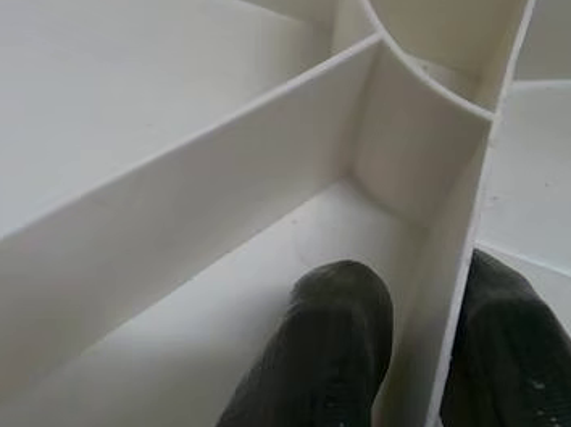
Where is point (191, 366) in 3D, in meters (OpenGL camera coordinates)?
(-0.016, -0.026, -0.109)

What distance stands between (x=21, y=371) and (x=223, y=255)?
3.7 cm

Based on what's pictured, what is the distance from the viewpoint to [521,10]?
0.110 meters

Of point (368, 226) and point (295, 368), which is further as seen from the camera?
point (368, 226)

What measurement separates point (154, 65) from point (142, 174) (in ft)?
0.183

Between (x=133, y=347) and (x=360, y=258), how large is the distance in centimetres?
4.2

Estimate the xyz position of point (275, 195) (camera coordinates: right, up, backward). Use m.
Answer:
(-0.002, 0.003, -0.116)

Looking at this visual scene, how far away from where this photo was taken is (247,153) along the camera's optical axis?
0.103 metres

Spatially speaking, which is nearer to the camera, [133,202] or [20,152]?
[133,202]

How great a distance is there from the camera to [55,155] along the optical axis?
0.127 m

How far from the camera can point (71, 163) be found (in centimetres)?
12.5

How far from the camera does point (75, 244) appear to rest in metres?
0.090

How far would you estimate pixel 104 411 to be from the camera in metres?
0.104

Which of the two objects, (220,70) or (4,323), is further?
(220,70)

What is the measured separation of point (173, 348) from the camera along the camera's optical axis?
0.362 feet

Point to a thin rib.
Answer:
[442, 287]

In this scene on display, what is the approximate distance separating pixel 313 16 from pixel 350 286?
3.30 inches

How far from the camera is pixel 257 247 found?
0.120 meters
